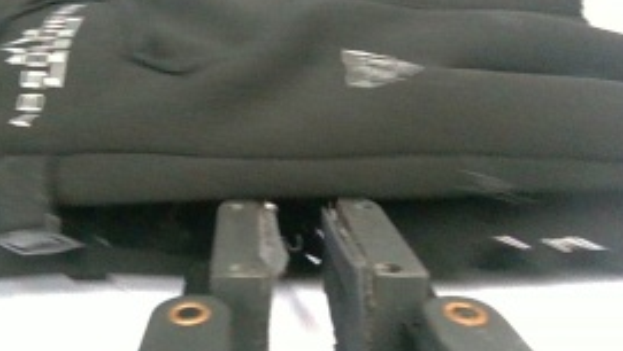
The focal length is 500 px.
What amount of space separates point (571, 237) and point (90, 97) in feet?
0.356

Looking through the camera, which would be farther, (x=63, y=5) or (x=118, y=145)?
(x=63, y=5)

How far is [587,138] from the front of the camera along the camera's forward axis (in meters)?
0.108

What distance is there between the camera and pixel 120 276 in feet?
0.378

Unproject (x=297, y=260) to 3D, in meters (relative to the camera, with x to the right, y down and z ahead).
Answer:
(-0.004, 0.021, 0.121)

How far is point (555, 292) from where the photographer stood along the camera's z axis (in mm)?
117

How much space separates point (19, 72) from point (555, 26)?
0.126m

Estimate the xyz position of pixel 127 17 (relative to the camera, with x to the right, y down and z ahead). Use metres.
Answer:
(-0.047, -0.041, 0.126)

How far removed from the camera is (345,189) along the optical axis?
102 millimetres

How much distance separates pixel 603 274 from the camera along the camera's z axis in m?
0.117

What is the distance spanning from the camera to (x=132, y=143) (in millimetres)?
98

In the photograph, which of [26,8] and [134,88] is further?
[26,8]

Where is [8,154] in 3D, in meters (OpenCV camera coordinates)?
(-0.062, -0.004, 0.096)

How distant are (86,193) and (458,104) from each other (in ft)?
0.254

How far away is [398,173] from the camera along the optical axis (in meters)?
0.103

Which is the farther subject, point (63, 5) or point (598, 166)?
point (63, 5)

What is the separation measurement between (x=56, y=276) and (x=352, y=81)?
0.286 ft

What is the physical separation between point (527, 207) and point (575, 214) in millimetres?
10

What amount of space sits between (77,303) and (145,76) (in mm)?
57

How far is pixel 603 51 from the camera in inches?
5.11

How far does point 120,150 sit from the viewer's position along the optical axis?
0.319 ft
